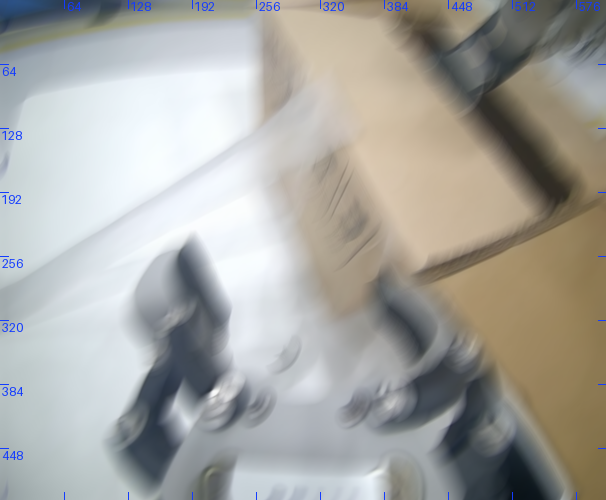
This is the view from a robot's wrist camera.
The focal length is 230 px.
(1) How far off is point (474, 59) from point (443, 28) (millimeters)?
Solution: 88 millimetres
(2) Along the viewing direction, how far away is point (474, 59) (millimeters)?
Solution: 165 millimetres
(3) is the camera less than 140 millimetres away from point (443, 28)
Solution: no
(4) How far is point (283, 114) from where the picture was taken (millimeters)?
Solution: 129 millimetres
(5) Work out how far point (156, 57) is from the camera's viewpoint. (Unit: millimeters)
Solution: 1251 millimetres
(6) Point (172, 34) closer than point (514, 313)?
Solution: no
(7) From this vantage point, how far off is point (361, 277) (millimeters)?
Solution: 136 millimetres
